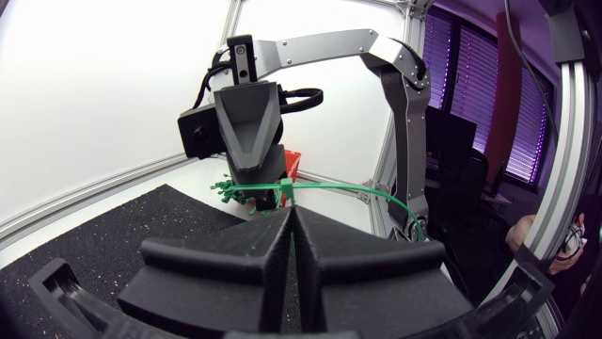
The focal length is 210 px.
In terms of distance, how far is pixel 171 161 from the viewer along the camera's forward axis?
0.661 meters

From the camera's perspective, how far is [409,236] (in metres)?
0.363

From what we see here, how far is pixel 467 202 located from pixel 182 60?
1.596 m

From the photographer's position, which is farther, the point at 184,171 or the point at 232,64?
the point at 184,171

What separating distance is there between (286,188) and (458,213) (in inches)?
51.07

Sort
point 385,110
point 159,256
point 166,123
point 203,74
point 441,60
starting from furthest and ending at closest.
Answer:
point 441,60 → point 203,74 → point 385,110 → point 166,123 → point 159,256

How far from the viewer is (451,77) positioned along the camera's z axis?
6.003ft

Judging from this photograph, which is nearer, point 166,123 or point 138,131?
point 138,131

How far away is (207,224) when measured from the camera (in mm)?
428

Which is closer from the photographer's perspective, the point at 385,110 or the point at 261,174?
the point at 261,174

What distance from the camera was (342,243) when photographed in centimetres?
5.3

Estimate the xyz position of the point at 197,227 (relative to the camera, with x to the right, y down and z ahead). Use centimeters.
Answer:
(-20.5, 15.9, 40.9)

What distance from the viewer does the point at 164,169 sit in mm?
633

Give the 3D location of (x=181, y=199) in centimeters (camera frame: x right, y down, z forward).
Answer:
(-28.9, 11.9, 49.4)

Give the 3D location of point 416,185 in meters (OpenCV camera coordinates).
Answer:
(0.219, 0.057, 0.328)

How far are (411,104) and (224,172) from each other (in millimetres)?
651

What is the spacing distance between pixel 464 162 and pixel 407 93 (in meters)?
1.148

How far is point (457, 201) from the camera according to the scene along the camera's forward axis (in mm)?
966

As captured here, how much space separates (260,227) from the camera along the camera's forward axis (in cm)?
6.7

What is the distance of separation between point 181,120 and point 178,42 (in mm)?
593

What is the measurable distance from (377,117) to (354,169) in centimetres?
21.2

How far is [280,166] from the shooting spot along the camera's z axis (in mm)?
196

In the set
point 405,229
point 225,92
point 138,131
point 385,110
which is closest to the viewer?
point 225,92
